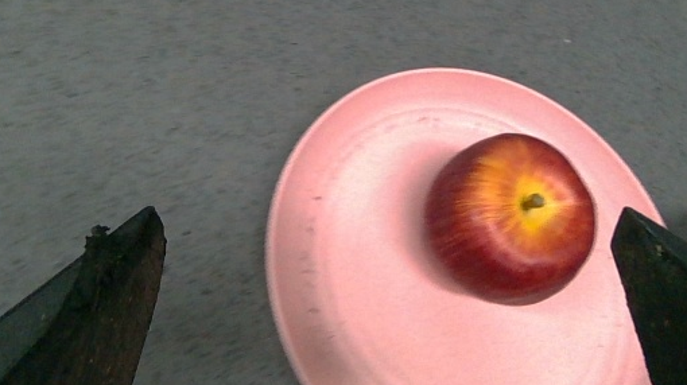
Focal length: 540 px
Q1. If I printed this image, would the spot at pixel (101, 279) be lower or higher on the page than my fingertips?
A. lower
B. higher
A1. A

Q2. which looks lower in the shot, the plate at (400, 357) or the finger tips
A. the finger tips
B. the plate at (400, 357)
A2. B

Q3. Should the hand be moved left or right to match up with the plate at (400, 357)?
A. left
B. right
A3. B

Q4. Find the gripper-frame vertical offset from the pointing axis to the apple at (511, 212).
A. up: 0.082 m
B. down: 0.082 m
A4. B

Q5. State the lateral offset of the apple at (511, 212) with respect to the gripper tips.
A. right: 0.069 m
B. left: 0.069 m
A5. A

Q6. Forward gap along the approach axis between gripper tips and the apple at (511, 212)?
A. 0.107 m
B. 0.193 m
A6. A

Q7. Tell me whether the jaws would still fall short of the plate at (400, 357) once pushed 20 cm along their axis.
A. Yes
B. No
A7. B

